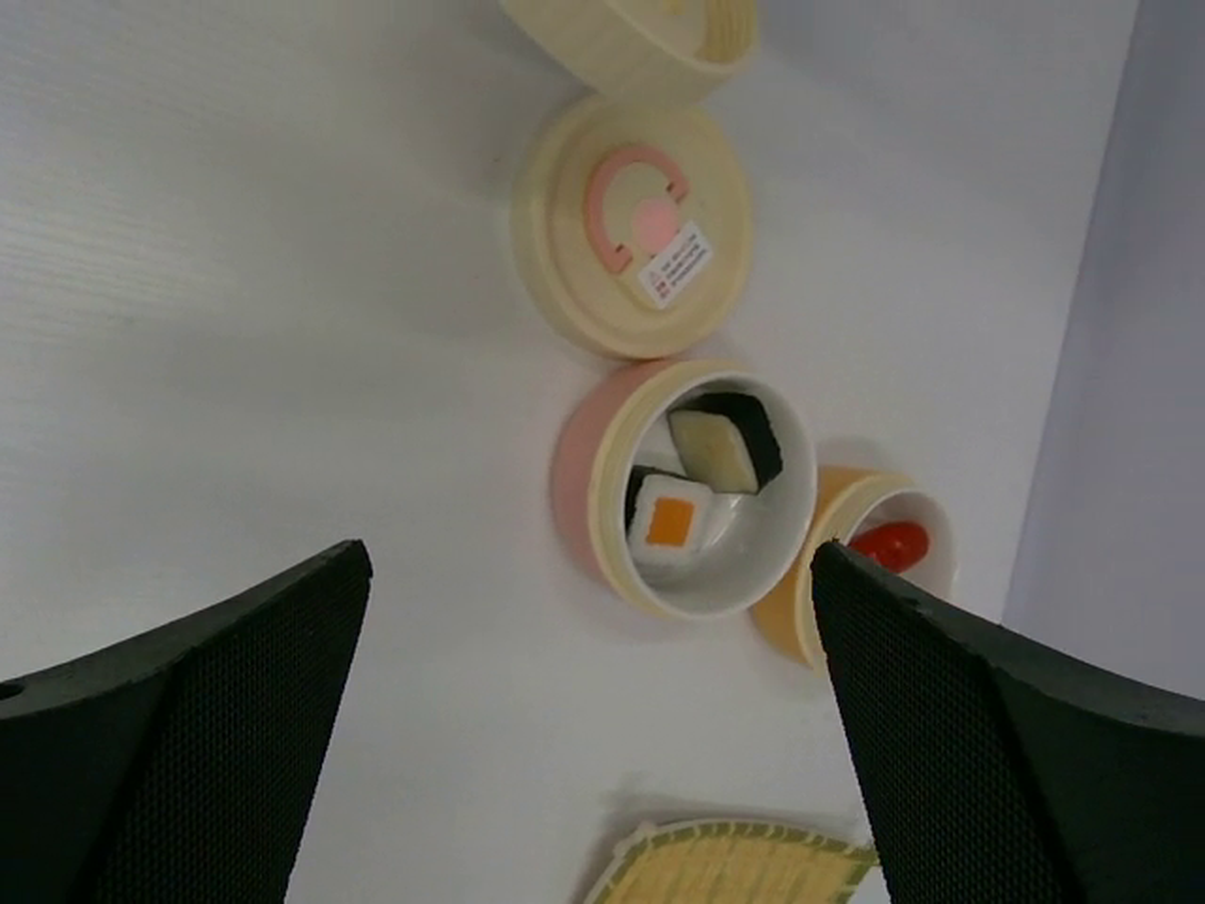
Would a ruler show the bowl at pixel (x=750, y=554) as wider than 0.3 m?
Nope.
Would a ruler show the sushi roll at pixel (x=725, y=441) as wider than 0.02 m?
Yep.
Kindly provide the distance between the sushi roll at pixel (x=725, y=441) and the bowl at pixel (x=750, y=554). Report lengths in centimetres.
That's roughly 6.4 cm.
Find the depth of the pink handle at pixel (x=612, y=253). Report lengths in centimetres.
Close to 31.2 cm.
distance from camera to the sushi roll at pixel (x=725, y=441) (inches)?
Roughly 12.5 in from the viewpoint.
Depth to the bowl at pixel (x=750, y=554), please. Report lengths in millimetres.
Depth: 350 mm.
